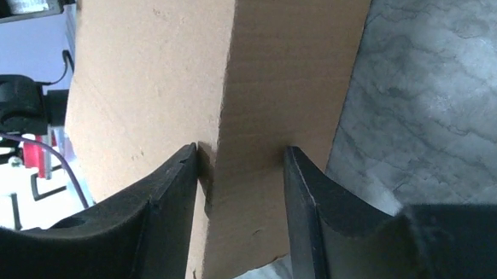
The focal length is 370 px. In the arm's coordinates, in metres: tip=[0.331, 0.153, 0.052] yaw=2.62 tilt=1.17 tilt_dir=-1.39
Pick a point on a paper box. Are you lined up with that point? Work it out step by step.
Paper box: pixel (162, 32)
Going straight down, the gripper lands at: (323, 142)
Error right in the image ≈ -0.037 m
Error up in the image ≈ 0.050 m
Image right, in the arm's axes = (cos(yaw), sin(yaw)) = (cos(2.62), sin(2.62)) = (-0.867, 0.498)
Image up, in the arm's axes = (-sin(yaw), cos(yaw)) = (-0.498, -0.867)
Move = error right * image right + error up * image up = -0.037 * (-0.867, 0.498) + 0.050 * (-0.498, -0.867) = (0.007, -0.062) m
Target = tip + move = (0.331, 0.153) + (0.007, -0.062) = (0.338, 0.091) m
Length of the move = sqrt(0.007^2 + (-0.062)^2) = 0.062 m
Lined up (within 0.02 m)? 0.062 >= 0.02, so no
